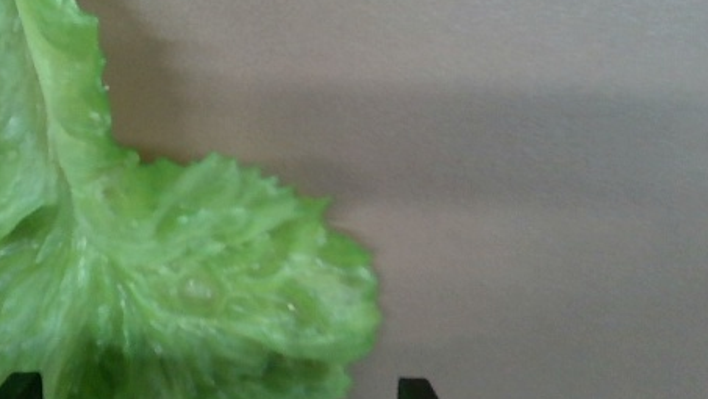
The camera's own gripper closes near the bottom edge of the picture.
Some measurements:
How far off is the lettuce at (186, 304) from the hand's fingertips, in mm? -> 27
